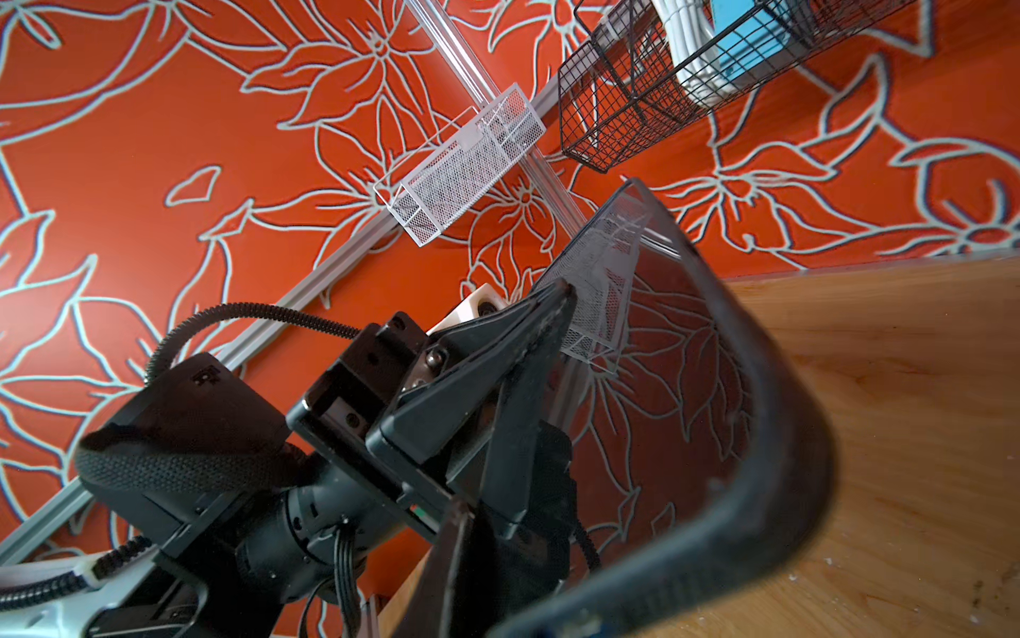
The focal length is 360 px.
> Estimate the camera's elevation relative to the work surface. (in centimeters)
34.9
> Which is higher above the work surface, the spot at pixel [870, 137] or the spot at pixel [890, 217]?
spot at pixel [870, 137]
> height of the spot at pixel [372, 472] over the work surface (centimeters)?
30.3
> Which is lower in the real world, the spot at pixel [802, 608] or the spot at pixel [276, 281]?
spot at pixel [802, 608]
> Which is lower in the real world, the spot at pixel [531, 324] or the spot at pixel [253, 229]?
spot at pixel [531, 324]
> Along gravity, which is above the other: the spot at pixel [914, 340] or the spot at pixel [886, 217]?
spot at pixel [886, 217]
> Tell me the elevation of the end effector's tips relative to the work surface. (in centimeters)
29.0
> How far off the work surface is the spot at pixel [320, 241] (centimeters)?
46.3
